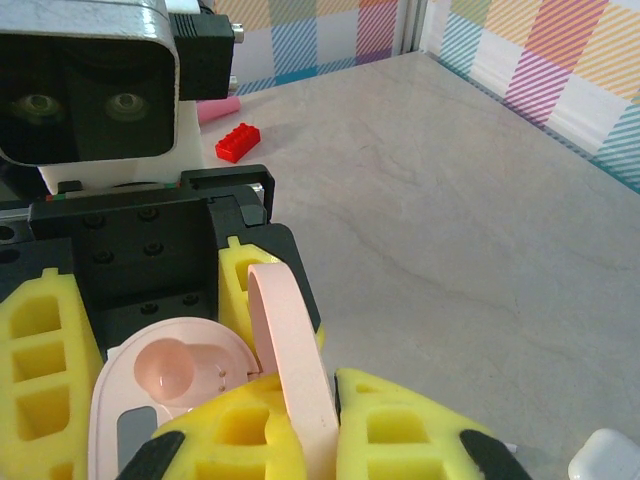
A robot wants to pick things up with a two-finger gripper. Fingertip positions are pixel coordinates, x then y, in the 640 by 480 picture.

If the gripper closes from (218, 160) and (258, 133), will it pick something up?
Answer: Yes

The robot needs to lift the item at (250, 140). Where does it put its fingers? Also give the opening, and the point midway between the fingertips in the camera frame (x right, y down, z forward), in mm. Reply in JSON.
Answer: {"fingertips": [[212, 143], [272, 143]], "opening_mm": 87, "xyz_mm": [-105, -140, 564]}

